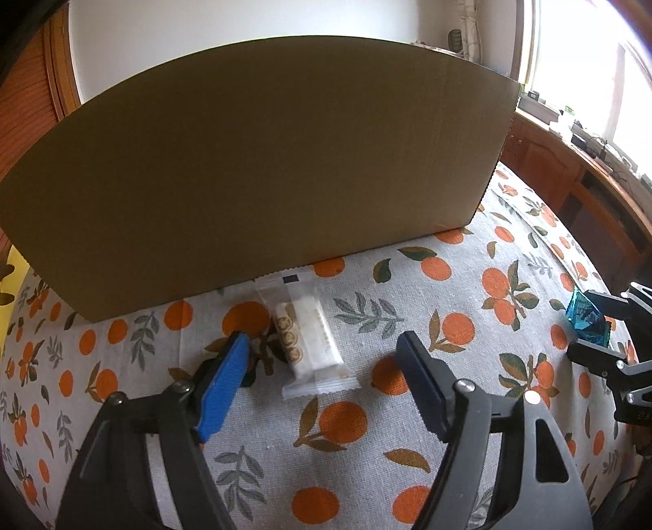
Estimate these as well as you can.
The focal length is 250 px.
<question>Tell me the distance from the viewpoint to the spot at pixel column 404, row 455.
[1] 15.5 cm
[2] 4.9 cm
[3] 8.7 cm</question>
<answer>3</answer>
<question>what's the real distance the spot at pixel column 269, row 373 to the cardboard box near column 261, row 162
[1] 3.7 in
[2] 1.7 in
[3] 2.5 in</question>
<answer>1</answer>
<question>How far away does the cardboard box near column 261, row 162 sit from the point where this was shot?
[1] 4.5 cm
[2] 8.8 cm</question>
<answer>2</answer>
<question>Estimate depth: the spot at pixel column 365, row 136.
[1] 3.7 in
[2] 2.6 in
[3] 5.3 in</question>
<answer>1</answer>
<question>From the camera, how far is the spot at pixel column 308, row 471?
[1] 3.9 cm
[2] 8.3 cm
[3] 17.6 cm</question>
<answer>2</answer>
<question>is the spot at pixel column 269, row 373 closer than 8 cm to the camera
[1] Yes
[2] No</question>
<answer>2</answer>
